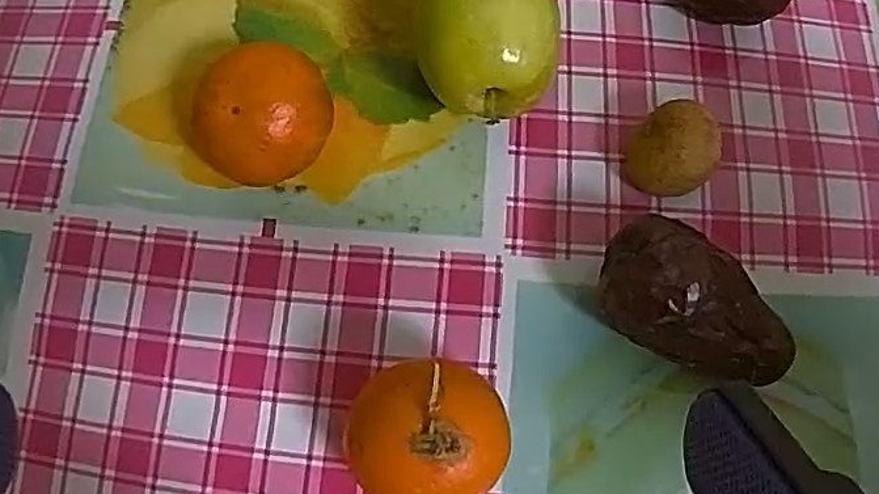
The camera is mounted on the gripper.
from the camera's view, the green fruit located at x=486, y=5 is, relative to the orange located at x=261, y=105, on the right.
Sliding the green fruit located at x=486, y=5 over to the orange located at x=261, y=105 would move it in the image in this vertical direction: down.
